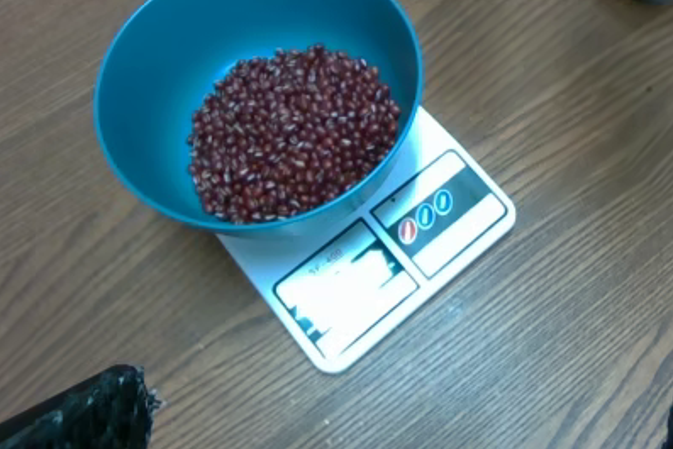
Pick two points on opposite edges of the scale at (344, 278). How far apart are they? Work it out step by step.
Real span ≈ 15.1 cm
Opposite edges: (274, 309), (472, 159)
Span in the image = √((472 − 274)² + (309 − 159)²) = 248 px
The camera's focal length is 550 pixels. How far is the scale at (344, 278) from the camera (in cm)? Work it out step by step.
Depth = focal length × real span ÷ span in the image = 550 × 15.1 ÷ 248 = 33.5 cm
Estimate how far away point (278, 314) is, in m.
0.315
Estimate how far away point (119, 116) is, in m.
0.287
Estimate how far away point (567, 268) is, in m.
0.343
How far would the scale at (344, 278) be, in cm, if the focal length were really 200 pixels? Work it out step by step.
Depth = focal length × real span ÷ span in the image = 200 × 15.1 ÷ 248 = 12.2 cm
